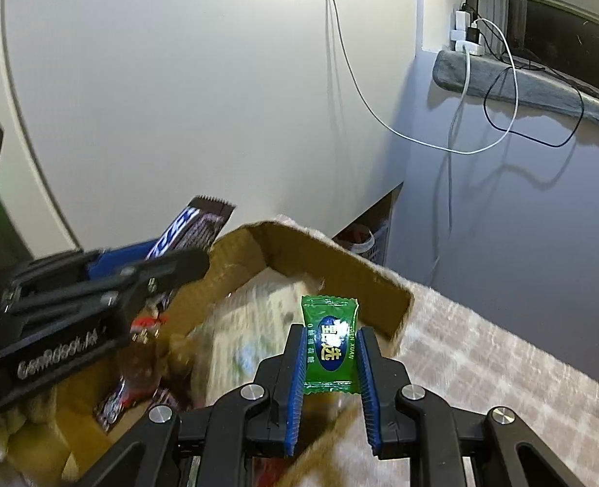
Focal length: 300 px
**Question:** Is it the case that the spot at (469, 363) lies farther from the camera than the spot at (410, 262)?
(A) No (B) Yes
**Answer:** A

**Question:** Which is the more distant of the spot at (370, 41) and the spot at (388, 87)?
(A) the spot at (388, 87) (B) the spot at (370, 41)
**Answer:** A

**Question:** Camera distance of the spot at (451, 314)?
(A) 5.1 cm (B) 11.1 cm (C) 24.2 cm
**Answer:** C

